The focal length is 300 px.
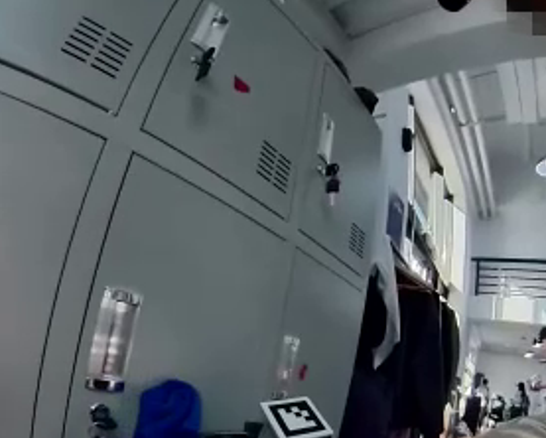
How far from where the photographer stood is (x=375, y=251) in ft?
4.21

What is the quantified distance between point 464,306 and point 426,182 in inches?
84.07

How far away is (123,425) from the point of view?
23.6 cm

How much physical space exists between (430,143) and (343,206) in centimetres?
473.1

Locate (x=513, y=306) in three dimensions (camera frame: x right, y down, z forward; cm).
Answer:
(403.9, 111.8, 419.7)

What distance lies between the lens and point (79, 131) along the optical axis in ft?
0.92

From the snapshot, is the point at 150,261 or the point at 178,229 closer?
the point at 150,261

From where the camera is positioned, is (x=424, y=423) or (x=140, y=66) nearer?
(x=140, y=66)

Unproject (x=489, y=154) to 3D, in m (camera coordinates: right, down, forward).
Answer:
(3.611, -1.304, 4.791)

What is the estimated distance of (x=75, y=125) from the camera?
0.28 m

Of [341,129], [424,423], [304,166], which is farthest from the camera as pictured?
[424,423]

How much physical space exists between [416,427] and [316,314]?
99.3 centimetres

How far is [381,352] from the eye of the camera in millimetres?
1085

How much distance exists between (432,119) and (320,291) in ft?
15.72

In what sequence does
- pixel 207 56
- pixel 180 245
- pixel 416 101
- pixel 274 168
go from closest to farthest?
pixel 180 245 → pixel 207 56 → pixel 274 168 → pixel 416 101

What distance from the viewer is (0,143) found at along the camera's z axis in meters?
0.22

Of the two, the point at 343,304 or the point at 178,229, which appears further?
the point at 343,304

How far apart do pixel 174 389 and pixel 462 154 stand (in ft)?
18.65

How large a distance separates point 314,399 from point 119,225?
1.514 feet

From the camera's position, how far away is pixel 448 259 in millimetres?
4401

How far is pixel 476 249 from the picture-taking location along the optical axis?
4.98m

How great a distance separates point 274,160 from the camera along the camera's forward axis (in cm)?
50.3

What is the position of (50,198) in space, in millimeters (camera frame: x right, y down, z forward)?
(-204, -33, 246)
